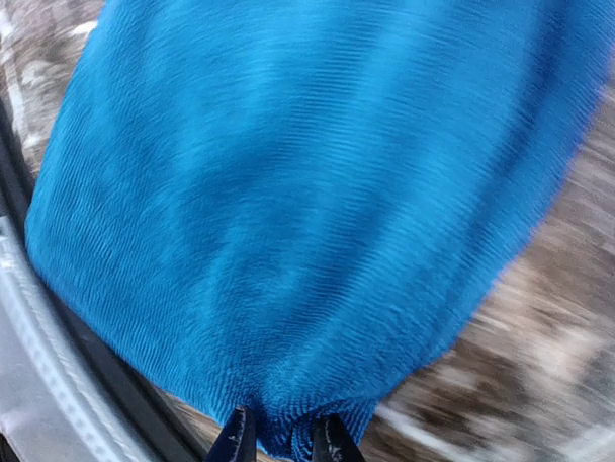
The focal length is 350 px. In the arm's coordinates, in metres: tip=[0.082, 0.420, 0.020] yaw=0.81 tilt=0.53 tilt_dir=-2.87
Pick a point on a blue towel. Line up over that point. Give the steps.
Blue towel: at (287, 191)
Going straight down, the gripper lands at: (283, 420)
Error right in the picture ≈ 0.000 m
Error up in the picture ≈ 0.065 m
Picture right, in the arm's axes = (cos(yaw), sin(yaw)) = (cos(0.81), sin(0.81)) = (0.689, 0.724)
Picture up, in the arm's axes = (-sin(yaw), cos(yaw)) = (-0.724, 0.689)
Move = error right × picture right + error up × picture up = 0.000 × (0.689, 0.724) + 0.065 × (-0.724, 0.689) = (-0.047, 0.045) m
New position = tip + move = (0.082, 0.420) + (-0.047, 0.045) = (0.035, 0.465) m
Distance to move = √((-0.047)² + 0.045²) = 0.065 m
Lined up before the move (within 0.02 m)? 0.065 ≥ 0.02, so no
